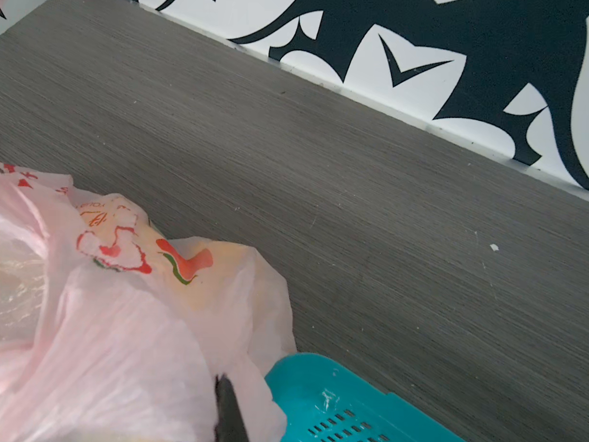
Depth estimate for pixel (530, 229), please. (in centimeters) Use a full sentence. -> Along the camera's viewing axis, pixel (530, 229) is 41.0 cm out.
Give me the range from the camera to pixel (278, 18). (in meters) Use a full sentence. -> Along the camera's viewing axis, pixel (278, 18) is 0.451 m out.
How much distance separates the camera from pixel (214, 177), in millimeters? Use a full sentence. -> The distance between the lens and pixel (214, 177) is 367 mm.
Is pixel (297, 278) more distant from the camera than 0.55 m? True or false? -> False.
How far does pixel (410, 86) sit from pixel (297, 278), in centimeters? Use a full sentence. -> Pixel (297, 278) and pixel (410, 86) are 28.3 cm apart.
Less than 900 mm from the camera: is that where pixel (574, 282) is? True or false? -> True.
